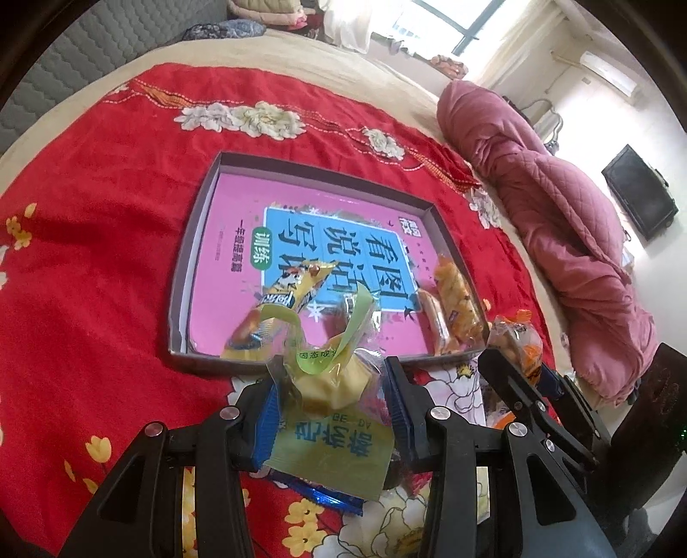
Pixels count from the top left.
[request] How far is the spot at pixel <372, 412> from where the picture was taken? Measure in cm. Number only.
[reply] 10.1
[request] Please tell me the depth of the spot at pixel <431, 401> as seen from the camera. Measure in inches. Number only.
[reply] 3.3
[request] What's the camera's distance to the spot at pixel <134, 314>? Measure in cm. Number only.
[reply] 15.3
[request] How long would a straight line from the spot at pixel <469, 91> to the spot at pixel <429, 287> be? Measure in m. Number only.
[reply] 0.736
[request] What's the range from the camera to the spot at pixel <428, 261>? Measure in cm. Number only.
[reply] 32.2
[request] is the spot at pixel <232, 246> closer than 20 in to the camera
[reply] Yes.
